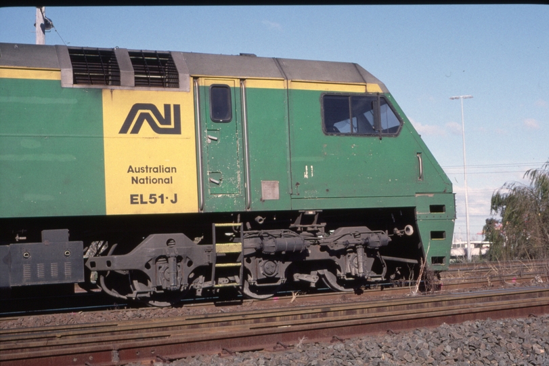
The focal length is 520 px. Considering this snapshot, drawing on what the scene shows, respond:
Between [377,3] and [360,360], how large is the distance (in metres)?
3.32

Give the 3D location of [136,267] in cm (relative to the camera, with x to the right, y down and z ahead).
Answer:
(-200, 122, 746)

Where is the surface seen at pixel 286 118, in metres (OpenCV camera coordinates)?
(0.19, -1.03, 8.34)

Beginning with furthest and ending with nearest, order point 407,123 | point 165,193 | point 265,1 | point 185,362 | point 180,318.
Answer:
point 407,123 > point 165,193 > point 180,318 > point 185,362 > point 265,1

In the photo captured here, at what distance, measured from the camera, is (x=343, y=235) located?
8555mm

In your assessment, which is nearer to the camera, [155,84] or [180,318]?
[180,318]

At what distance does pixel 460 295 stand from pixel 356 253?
1.75 m

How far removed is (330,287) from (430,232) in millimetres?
1948

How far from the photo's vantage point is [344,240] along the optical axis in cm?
851

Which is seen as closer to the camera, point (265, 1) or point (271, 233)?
point (265, 1)

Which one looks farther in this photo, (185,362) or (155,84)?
(155,84)

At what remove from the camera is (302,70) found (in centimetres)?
862

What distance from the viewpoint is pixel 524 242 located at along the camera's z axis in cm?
1652

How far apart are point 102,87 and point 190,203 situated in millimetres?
2088

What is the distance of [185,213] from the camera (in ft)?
25.0

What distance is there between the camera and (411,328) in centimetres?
596

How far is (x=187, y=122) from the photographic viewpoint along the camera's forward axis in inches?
305

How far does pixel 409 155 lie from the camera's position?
8.93 m

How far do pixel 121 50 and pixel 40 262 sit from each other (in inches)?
130

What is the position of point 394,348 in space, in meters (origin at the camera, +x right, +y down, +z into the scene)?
(1.17, 1.60, 4.99)

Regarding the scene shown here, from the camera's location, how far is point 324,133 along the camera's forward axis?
8.50 metres

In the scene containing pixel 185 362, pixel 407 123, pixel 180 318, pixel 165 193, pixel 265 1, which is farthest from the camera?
pixel 407 123

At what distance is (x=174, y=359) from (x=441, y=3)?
396 cm
